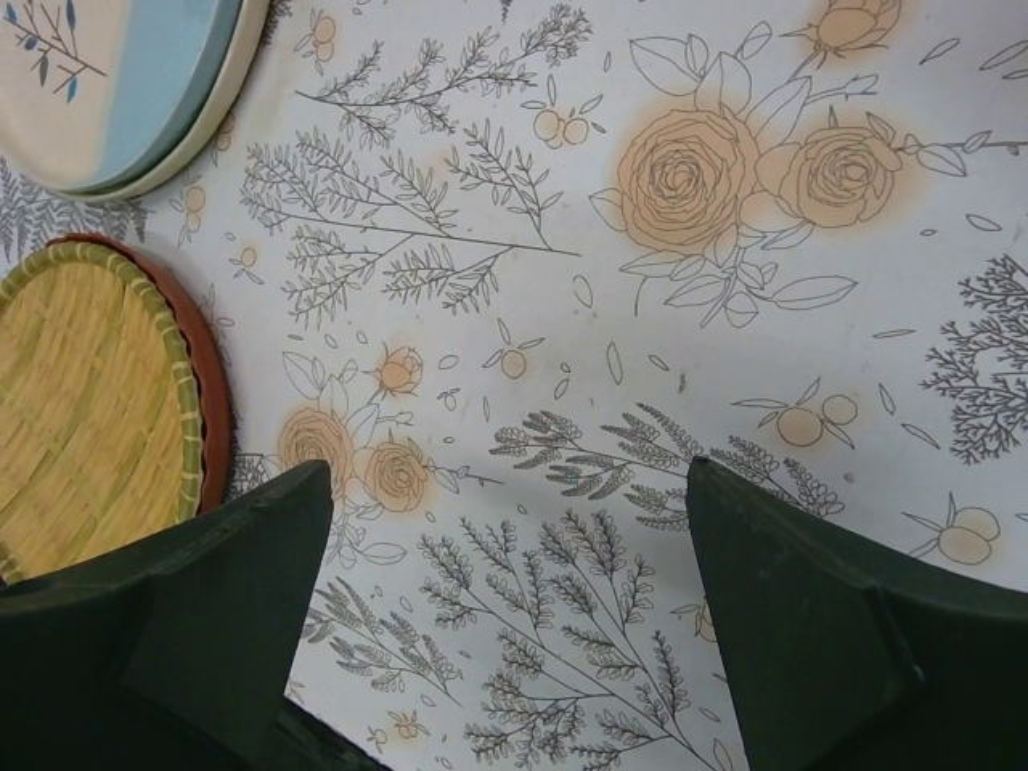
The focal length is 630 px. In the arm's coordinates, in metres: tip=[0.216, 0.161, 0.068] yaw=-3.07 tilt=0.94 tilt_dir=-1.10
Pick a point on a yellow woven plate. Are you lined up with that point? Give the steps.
Yellow woven plate: at (101, 426)
Spot straight below the gripper: (593, 448)
Error right in the picture ≈ -0.245 m
Error up in the picture ≈ -0.003 m
Picture right, in the arm's axes = (cos(yaw), sin(yaw)) = (cos(-3.07), sin(-3.07)) = (-0.997, -0.072)
Picture up, in the arm's axes = (-sin(yaw), cos(yaw)) = (0.072, -0.997)
Move = error right · picture right + error up · picture up = -0.245 · (-0.997, -0.072) + (-0.003) · (0.072, -0.997) = (0.244, 0.021) m
Target = tip + move = (0.216, 0.161) + (0.244, 0.021) = (0.460, 0.182) m
Length of the move = √(0.244² + 0.021²) = 0.245 m
Lined up (within 0.02 m)? 0.245 ≥ 0.02, so no
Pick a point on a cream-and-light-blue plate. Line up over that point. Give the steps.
Cream-and-light-blue plate: at (108, 79)
Spot straight below the gripper: (593, 448)
Error right in the picture ≈ -0.214 m
Error up in the picture ≈ 0.149 m
Picture right, in the arm's axes = (cos(yaw), sin(yaw)) = (cos(-3.07), sin(-3.07)) = (-0.997, -0.072)
Picture up, in the arm's axes = (-sin(yaw), cos(yaw)) = (0.072, -0.997)
Move = error right · picture right + error up · picture up = -0.214 · (-0.997, -0.072) + 0.149 · (0.072, -0.997) = (0.224, -0.133) m
Target = tip + move = (0.216, 0.161) + (0.224, -0.133) = (0.440, 0.028) m
Length of the move = √(0.224² + (-0.133)²) = 0.261 m
Lined up before moving (within 0.02 m)? 0.261 ≥ 0.02, so no
